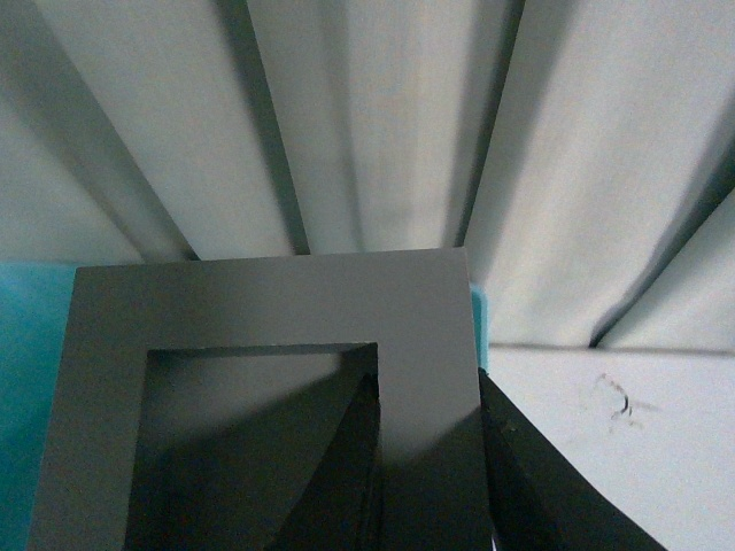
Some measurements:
For this image, determine the depth of the point at (302, 381). Give it in cm. Format: JSON

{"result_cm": 10.4}

Range to the point at (156, 397)? Give it in cm. Format: JSON

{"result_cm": 9.8}

the point at (370, 448) further than 3.3 cm from cam
Format: JSON

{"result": true}

For this photo, is the point at (217, 505) or the point at (203, 116) closer to the camera? Format: JSON

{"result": "point at (217, 505)"}

